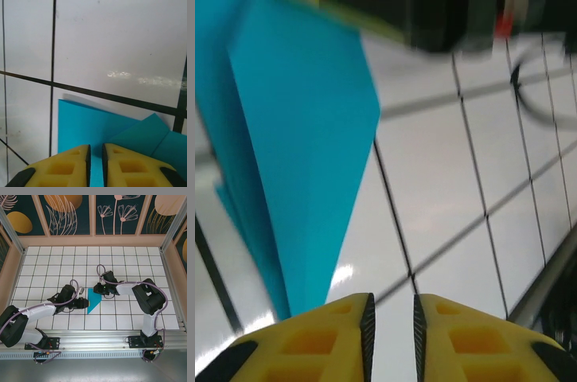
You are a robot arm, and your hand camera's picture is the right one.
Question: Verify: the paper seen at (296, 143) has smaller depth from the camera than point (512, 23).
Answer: No.

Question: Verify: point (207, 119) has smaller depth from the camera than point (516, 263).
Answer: Yes.

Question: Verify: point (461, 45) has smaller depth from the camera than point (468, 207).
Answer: Yes.

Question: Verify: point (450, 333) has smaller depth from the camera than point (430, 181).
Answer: Yes.

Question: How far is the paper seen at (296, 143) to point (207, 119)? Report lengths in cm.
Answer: 3.8 centimeters.

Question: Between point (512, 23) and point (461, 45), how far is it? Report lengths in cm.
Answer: 1.6 centimeters.

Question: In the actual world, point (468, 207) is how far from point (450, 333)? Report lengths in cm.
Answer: 18.7 centimeters.

